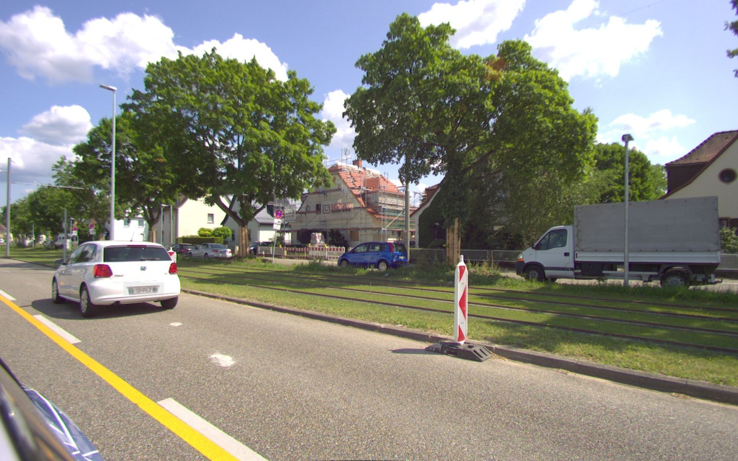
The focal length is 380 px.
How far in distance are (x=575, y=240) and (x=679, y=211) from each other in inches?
116

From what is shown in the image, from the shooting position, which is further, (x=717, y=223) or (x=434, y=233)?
(x=434, y=233)

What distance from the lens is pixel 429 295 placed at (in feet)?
36.2

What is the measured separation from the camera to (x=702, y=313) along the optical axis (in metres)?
8.19

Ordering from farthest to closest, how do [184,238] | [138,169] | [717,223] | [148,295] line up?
[184,238] > [138,169] > [717,223] > [148,295]

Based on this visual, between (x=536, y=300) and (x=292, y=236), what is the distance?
37820 millimetres

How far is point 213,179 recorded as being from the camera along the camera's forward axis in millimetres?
26779

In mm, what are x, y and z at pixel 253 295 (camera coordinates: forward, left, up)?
(10216, 2927, -1723)

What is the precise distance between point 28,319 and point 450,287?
11005mm

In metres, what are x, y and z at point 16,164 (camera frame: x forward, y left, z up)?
(40.84, 36.96, 6.68)

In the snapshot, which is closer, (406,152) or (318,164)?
(406,152)

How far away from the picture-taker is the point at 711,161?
69.5ft

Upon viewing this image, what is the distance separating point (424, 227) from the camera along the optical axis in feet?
109

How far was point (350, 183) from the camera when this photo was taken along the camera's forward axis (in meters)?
40.8

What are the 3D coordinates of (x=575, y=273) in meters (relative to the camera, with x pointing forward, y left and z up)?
(13.26, -7.33, -1.48)

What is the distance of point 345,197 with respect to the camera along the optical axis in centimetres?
3976

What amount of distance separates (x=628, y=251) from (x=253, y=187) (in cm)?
1979

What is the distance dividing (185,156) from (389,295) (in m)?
19.5

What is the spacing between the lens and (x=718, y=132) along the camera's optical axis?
24.2 meters

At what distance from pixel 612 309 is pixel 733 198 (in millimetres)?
19069

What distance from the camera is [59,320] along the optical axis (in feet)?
22.7

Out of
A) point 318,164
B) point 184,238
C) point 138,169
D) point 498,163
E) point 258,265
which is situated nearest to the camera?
point 498,163

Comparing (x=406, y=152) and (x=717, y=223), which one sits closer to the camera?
(x=717, y=223)
